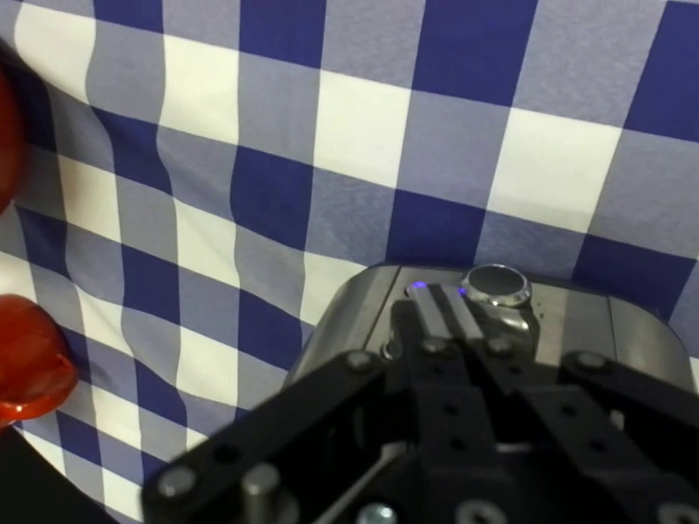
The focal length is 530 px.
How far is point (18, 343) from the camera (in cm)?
35.1
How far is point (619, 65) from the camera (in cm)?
19.1
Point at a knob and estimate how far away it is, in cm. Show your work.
Location: (496, 282)
Opposite edges: (462, 281), (530, 289)
Apparent size = sqrt((530 - 462)**2 + (289 - 281)**2) = 68 px
Physical size ~ 2.5 cm
Depth = focal length * physical size / apparent size = 530 * 2.5 / 68 = 19.5 cm
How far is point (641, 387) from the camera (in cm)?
11.3
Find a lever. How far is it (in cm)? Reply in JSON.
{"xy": [516, 323], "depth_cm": 19.3}
